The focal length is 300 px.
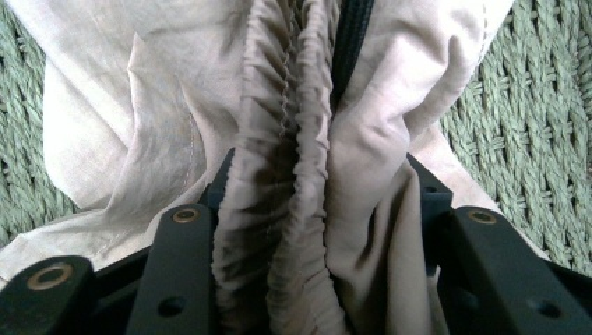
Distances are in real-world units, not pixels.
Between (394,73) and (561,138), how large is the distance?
0.105 m

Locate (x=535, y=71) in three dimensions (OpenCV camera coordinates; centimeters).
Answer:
(9.8, -3.9, 12.3)

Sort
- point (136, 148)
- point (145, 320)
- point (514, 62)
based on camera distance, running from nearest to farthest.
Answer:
1. point (145, 320)
2. point (136, 148)
3. point (514, 62)

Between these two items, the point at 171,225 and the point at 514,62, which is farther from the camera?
the point at 514,62

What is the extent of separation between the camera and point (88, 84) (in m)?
0.099

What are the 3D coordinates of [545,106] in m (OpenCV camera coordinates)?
(0.104, -0.025, 0.125)

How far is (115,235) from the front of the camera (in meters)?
0.104

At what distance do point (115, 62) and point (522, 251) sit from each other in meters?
0.124

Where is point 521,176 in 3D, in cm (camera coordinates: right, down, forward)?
(9.5, 0.4, 12.6)

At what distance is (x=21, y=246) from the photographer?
0.346ft

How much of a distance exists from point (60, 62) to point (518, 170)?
176 mm

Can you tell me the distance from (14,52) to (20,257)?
7.5 cm

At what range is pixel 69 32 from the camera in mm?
96

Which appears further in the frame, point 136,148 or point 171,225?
point 136,148

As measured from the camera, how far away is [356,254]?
0.239ft

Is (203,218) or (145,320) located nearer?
(145,320)

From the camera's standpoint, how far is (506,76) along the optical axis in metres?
0.124

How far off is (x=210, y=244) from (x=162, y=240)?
10 mm

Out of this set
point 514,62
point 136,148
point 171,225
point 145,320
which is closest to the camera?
point 145,320

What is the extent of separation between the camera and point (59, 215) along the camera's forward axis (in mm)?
102

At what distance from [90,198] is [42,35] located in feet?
0.177

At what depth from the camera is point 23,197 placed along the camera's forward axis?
0.116 m

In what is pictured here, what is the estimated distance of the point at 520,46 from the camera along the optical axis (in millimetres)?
123
